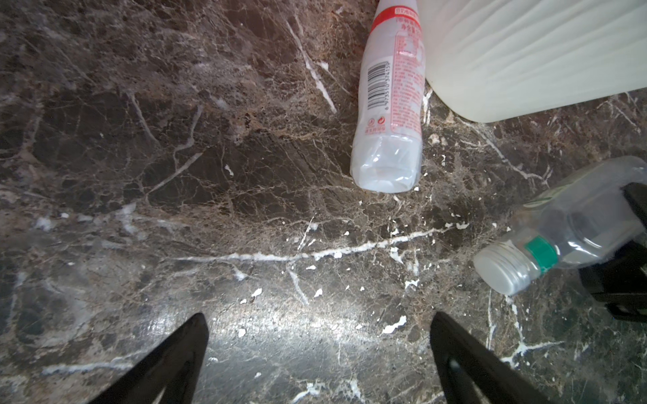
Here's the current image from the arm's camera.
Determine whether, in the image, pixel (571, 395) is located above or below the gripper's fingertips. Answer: Below
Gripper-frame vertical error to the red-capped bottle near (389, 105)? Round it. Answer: Up: 7 centimeters
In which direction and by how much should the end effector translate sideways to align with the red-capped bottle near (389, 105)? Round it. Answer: Right: 5 centimeters
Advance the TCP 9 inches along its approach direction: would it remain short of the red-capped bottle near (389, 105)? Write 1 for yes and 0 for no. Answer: 0
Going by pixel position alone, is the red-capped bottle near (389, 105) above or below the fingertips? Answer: Above
